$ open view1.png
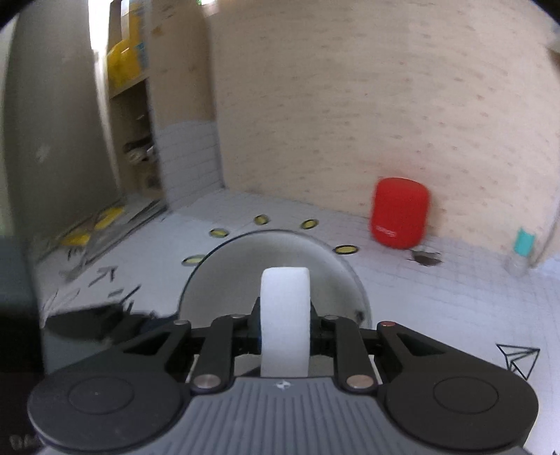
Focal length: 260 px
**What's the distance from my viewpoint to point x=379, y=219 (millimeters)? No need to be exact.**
365 mm

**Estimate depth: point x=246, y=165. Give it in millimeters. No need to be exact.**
552 mm

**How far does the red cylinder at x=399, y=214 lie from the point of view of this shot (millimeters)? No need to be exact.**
340 mm

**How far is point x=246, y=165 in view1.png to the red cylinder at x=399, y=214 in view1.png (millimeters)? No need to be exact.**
351 mm

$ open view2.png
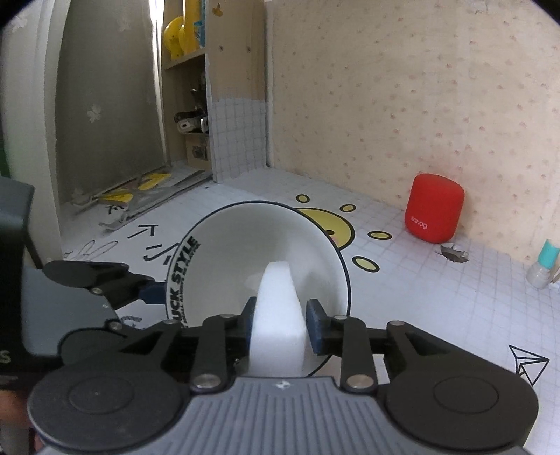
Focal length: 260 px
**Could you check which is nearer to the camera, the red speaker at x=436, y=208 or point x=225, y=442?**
point x=225, y=442

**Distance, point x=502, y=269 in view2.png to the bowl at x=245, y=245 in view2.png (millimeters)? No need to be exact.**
346 mm

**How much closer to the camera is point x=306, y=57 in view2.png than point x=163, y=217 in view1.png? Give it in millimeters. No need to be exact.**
108 mm

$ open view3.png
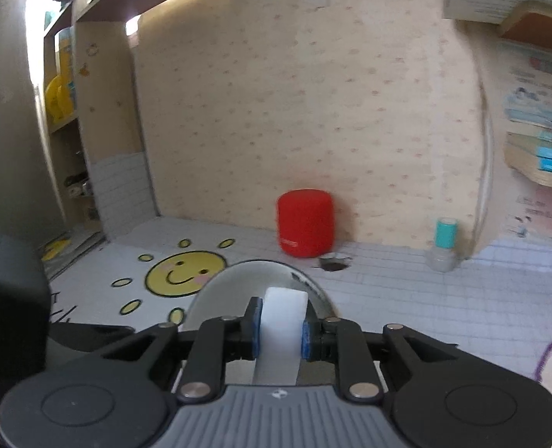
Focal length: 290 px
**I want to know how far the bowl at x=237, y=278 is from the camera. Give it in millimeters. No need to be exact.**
187 mm

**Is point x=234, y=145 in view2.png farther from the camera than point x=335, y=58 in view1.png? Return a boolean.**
true

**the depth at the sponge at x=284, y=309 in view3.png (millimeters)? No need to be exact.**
105 mm

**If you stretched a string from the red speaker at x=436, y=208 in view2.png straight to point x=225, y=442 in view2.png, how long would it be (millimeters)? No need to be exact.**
349 mm

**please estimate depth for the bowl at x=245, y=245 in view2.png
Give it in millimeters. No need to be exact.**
183 mm

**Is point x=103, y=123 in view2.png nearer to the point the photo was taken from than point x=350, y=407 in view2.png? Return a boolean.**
false

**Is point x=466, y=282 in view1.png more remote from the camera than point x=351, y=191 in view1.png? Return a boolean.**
false

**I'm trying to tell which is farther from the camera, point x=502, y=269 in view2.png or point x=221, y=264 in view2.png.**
point x=502, y=269 in view2.png

